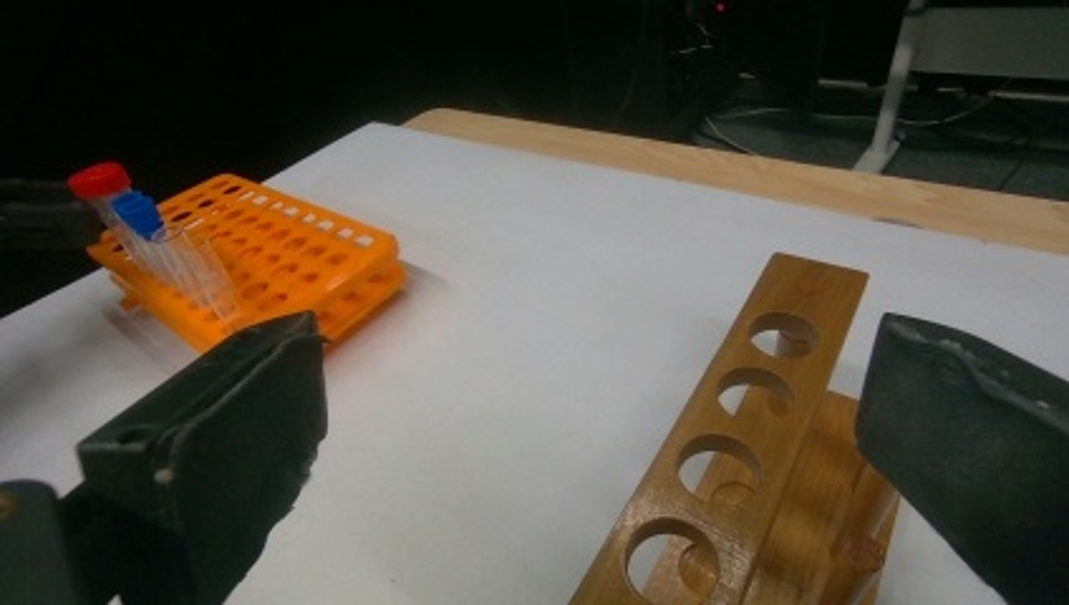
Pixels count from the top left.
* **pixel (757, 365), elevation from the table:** 3.4 inches.
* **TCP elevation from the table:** 5.8 inches.
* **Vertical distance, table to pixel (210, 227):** 1.7 inches.
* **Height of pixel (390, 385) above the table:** 0.0 inches.
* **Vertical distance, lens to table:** 8.9 inches.
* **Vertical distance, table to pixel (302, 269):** 1.7 inches.
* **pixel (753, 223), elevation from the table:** 0.0 inches.
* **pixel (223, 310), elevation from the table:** 2.2 inches.
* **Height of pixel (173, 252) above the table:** 3.7 inches.
